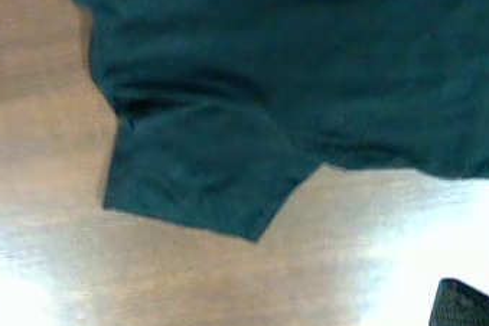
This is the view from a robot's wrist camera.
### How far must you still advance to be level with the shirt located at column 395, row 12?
26.3 cm

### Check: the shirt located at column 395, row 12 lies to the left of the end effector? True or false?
False

